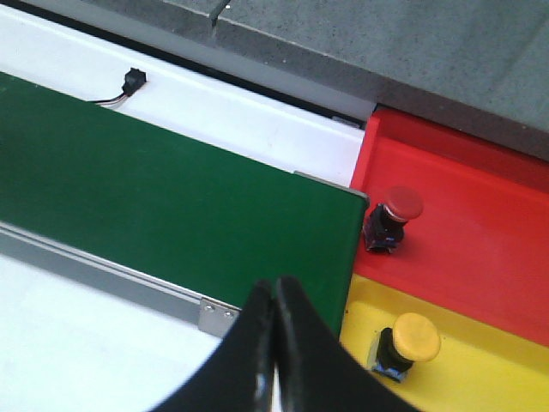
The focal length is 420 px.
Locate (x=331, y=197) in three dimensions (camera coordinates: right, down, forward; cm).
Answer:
(5.8, 0.2, 41.0)

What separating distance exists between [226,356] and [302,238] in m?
0.303

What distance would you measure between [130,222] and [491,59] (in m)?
0.499

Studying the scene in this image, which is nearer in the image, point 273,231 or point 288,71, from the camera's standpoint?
point 273,231

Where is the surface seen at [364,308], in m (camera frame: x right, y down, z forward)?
(0.093, 0.112, 0.422)

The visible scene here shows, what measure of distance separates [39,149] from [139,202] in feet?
0.341

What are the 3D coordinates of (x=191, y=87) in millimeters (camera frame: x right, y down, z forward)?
(-107, -145, 564)

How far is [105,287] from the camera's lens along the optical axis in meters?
0.389

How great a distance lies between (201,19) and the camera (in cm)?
50.9

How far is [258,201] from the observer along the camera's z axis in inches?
15.47

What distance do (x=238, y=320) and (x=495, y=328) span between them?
38.8 centimetres

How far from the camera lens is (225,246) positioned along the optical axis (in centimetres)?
35.9

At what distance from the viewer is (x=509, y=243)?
1.660 feet

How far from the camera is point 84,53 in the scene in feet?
1.858

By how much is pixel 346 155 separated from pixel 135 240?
29.8 centimetres

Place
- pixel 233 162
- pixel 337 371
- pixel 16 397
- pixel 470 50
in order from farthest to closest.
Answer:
pixel 470 50
pixel 233 162
pixel 16 397
pixel 337 371

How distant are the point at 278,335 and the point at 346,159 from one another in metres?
0.461

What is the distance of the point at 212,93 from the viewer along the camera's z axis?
564 mm

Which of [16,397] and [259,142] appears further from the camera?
[259,142]

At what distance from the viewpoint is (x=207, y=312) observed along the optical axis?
1.137 ft

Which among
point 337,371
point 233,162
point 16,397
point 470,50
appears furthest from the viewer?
point 470,50

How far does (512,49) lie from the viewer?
23.04 inches
